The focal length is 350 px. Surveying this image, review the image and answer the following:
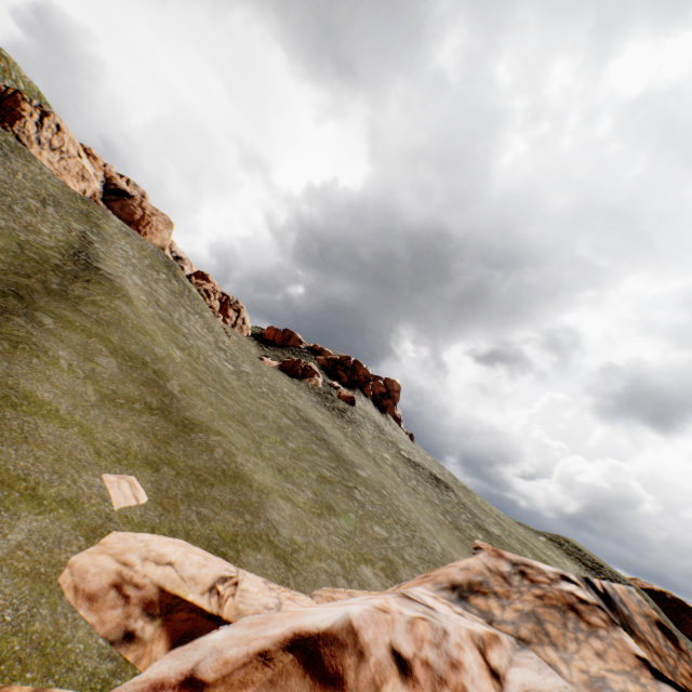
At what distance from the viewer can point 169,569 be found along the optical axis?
319 inches

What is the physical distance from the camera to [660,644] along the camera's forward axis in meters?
8.15

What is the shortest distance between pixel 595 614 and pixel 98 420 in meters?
14.3

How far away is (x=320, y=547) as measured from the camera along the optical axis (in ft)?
45.4

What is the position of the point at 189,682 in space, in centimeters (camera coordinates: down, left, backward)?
(303, 140, -311)

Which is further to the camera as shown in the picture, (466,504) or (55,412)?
(466,504)

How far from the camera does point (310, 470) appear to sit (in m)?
21.1

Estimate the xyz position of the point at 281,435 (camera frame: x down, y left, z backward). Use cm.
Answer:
(615, 443, -2384)

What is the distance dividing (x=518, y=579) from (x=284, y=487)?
11.4m

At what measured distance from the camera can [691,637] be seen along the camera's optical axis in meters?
50.8

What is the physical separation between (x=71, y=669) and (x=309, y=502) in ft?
40.0

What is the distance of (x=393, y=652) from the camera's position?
4000 mm

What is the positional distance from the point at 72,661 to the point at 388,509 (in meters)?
19.1

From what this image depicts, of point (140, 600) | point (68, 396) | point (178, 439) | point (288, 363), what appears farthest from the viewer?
point (288, 363)

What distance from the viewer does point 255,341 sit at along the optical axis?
190 feet

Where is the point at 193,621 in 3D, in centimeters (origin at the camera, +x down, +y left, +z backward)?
(578, 321, -727)

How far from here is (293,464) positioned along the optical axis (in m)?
20.5

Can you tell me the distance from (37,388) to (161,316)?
16.3 m

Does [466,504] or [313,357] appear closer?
[466,504]

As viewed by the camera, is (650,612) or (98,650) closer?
(98,650)

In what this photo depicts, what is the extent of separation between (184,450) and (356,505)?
10950mm

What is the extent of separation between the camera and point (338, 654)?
11.7ft

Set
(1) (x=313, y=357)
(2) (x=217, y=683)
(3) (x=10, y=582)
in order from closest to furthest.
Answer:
(2) (x=217, y=683) → (3) (x=10, y=582) → (1) (x=313, y=357)
